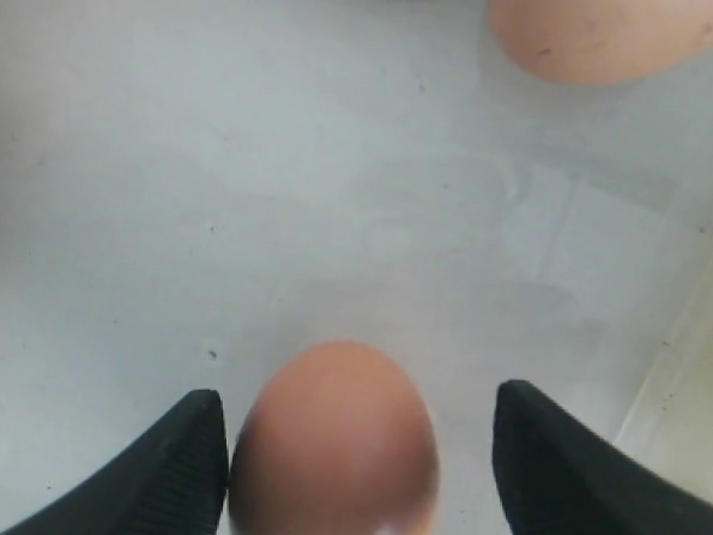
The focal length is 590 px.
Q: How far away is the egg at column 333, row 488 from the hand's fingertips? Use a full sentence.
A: The egg at column 333, row 488 is located 2.1 centimeters from the end effector's fingertips.
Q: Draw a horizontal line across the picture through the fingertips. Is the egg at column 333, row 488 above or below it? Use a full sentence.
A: The egg at column 333, row 488 appears below the fingertips in the picture.
